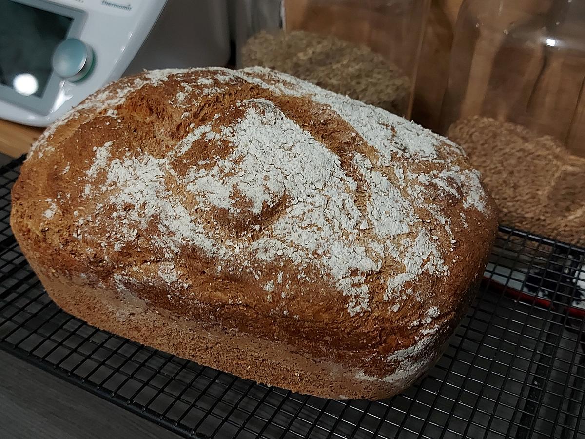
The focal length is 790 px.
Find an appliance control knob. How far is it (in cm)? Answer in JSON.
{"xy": [72, 59], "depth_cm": 64.4}
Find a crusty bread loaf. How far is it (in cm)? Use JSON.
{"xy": [256, 229], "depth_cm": 48.2}
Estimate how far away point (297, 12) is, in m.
0.687
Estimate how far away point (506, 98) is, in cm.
61.6
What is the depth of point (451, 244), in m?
0.484
